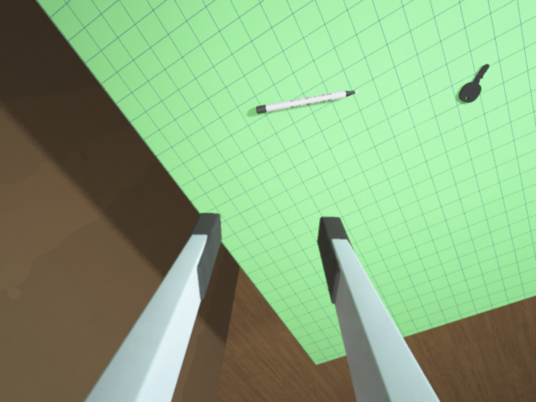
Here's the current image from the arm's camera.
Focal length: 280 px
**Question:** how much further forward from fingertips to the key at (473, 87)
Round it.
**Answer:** around 29 centimetres

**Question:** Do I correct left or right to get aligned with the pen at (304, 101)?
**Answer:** right

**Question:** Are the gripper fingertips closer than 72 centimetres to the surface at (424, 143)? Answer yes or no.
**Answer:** yes

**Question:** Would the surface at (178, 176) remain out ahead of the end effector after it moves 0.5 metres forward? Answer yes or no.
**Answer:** no

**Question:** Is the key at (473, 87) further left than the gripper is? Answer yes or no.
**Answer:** no

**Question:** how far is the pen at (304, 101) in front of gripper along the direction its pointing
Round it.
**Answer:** around 28 centimetres

